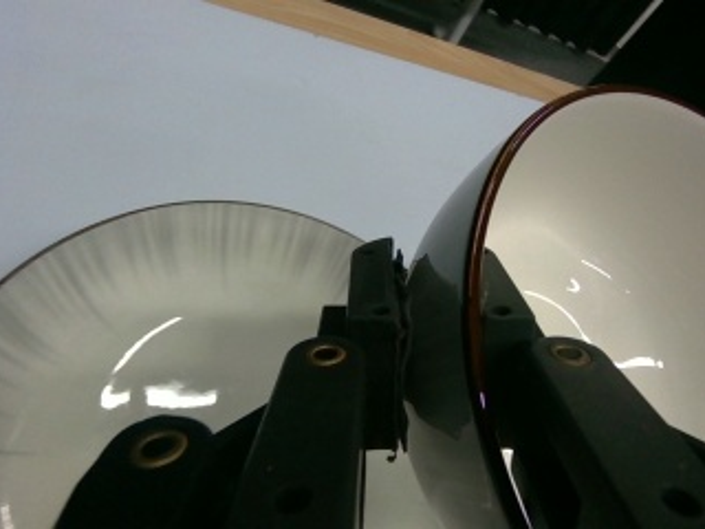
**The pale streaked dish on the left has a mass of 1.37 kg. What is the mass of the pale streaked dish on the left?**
The pale streaked dish on the left has a mass of 1.37 kg.

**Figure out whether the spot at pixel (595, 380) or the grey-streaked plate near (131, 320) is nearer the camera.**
spot at pixel (595, 380)

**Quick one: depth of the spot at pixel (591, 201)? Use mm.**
160

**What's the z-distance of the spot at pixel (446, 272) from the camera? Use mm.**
88

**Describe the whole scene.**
A dark two-fingered gripper is closed around the side of a shiny bowl, with a pale, round, streaked dish to the left. Behind them is a plain pale surface with a wooden edge, and beyond that edge it is dark.

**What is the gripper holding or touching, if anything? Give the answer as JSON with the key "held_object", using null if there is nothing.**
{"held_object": "bowl"}

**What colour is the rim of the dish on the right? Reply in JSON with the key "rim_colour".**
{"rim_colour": "brown"}

